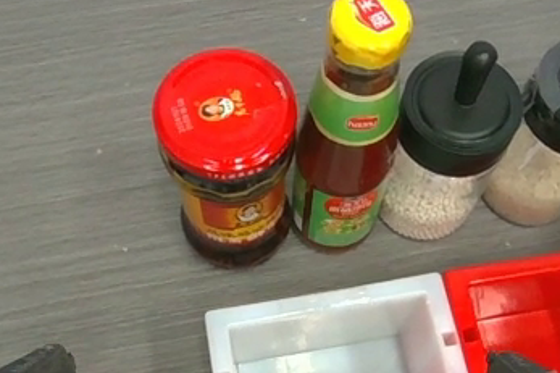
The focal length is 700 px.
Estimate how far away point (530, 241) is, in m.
0.444
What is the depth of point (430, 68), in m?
0.354
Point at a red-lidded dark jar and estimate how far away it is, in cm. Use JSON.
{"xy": [226, 112], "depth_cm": 31.4}
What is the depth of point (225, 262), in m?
0.418
